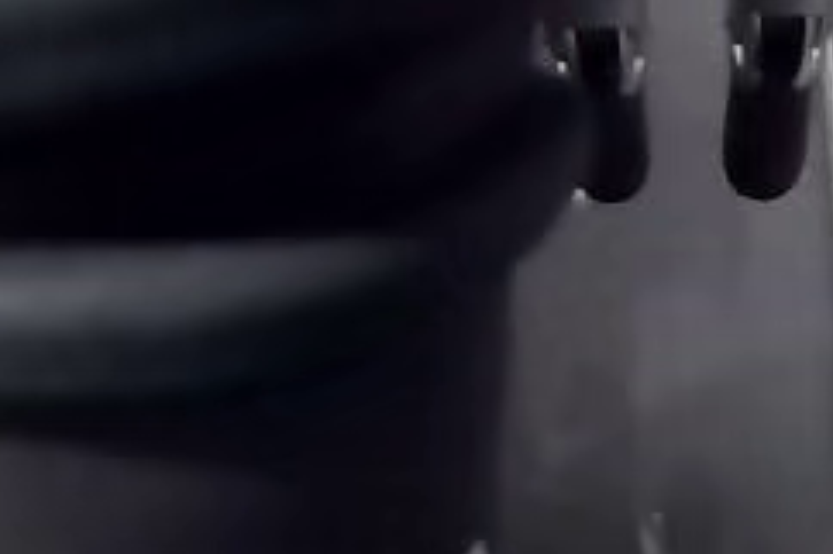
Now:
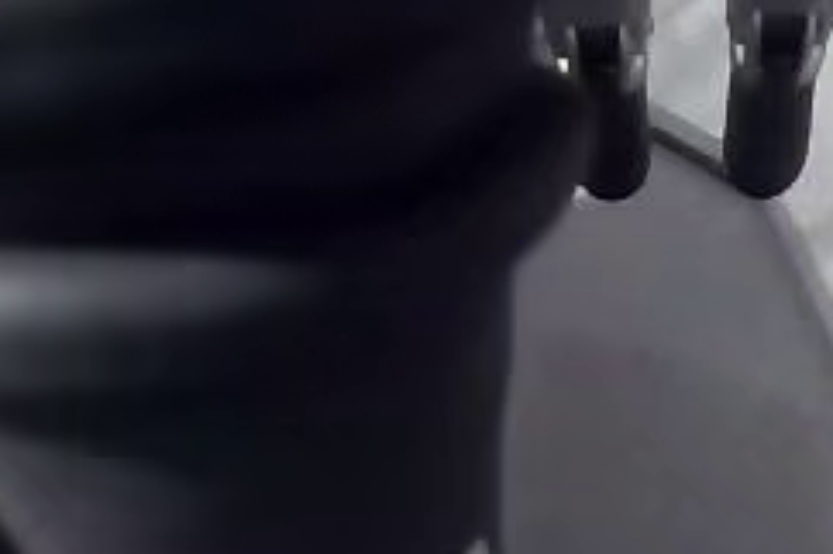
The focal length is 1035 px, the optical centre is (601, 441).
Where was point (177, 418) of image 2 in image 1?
on the gripper
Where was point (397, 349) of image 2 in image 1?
on the gripper
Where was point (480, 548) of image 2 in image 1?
on the gripper
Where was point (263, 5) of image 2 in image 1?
on the gripper
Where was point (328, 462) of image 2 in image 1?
on the gripper
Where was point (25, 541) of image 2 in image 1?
on the gripper
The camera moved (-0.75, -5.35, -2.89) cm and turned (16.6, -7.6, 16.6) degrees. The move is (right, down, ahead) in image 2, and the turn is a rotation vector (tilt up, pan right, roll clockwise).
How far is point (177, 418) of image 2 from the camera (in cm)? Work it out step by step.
Same point in image 1: it moves with the camera, so can't triangulate
Depth by eye ≈ 5.7 cm
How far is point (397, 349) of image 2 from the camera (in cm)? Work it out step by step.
Same point in image 1: it moves with the camera, so can't triangulate
Depth by eye ≈ 6.0 cm
